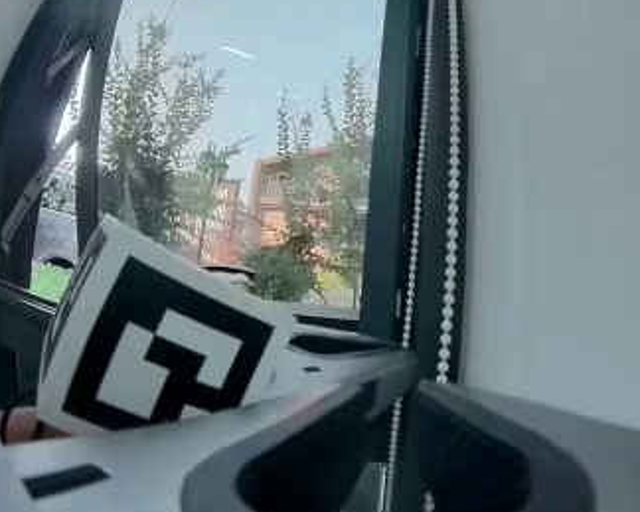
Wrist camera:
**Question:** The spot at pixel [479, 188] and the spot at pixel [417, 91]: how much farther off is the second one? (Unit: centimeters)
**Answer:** It's 7.6 centimetres farther away.

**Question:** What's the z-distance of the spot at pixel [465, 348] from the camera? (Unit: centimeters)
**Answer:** Around 19.1 centimetres.

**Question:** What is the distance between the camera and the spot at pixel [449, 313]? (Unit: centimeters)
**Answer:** Its depth is about 20.4 centimetres.

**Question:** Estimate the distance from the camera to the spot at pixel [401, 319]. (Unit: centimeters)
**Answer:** Looks like 25.1 centimetres.

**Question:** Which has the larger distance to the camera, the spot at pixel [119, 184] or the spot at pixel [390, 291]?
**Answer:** It would be the spot at pixel [119, 184].

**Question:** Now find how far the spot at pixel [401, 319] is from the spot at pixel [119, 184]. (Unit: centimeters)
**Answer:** Close to 63.6 centimetres.

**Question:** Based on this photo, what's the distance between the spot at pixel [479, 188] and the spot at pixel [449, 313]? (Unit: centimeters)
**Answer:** approx 9.4 centimetres

